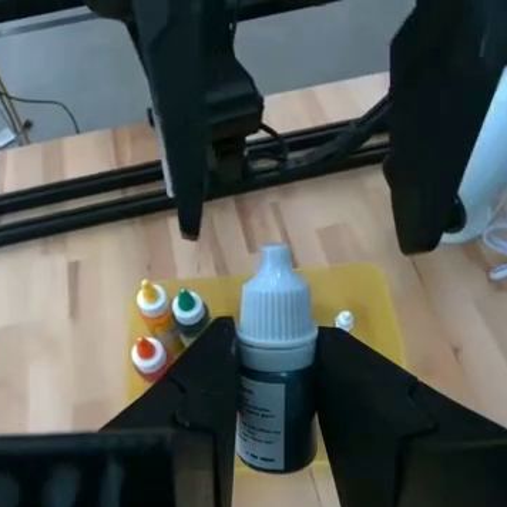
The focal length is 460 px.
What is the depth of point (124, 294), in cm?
53.9
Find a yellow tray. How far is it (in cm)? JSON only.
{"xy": [351, 289], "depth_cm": 51.3}
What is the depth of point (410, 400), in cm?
6.9
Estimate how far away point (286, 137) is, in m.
0.637
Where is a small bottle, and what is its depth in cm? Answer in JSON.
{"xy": [188, 306], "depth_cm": 41.1}
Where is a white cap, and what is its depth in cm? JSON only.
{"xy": [278, 326], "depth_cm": 9.2}
